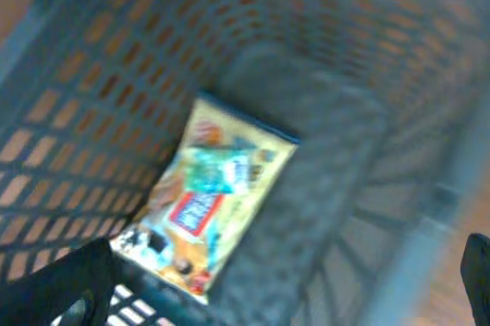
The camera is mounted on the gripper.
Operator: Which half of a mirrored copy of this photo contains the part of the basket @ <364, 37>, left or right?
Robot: left
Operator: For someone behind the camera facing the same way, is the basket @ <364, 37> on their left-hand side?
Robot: no
